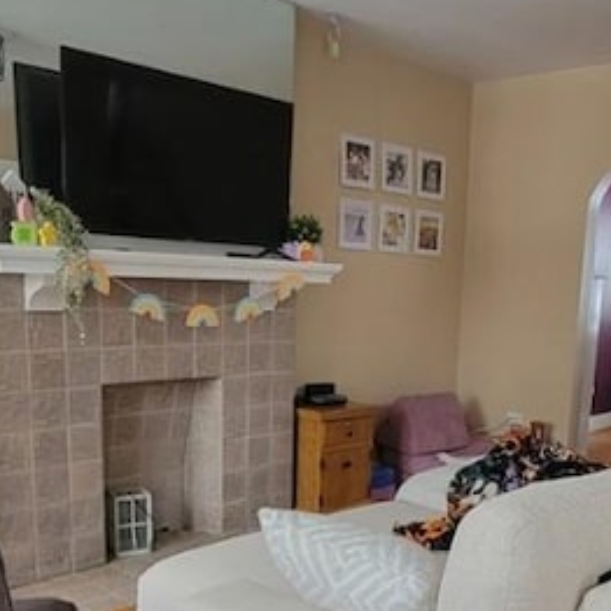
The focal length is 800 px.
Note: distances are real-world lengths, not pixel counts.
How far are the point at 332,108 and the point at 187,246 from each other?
120 cm

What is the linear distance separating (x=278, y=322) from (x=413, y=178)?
1.39 m

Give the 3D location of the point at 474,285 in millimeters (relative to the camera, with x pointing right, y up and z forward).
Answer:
(1091, 108, 5102)

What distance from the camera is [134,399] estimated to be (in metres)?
3.68

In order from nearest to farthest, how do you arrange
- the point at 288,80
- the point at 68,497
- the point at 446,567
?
the point at 446,567 → the point at 68,497 → the point at 288,80

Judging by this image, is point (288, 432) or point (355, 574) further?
point (288, 432)

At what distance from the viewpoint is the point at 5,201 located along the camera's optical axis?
10.2ft

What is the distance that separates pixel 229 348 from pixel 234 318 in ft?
0.46

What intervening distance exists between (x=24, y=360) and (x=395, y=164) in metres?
2.40

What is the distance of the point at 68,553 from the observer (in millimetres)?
3223

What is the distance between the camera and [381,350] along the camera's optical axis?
15.3 feet

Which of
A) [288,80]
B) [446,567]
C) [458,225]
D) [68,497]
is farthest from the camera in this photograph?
[458,225]

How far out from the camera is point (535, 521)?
42.6 inches

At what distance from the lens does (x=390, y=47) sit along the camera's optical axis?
4480 mm

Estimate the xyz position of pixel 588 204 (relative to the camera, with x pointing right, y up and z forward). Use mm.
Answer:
(1623, 560, 4559)

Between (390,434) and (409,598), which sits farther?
(390,434)

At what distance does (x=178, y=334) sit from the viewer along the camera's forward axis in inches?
141

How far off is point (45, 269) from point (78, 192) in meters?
0.36

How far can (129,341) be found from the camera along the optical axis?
3422mm

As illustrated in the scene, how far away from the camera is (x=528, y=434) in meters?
2.18

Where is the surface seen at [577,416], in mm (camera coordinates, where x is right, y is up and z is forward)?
(1642, -669, 4634)

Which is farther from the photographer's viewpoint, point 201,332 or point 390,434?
point 390,434

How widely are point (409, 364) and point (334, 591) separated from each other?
3.53 m
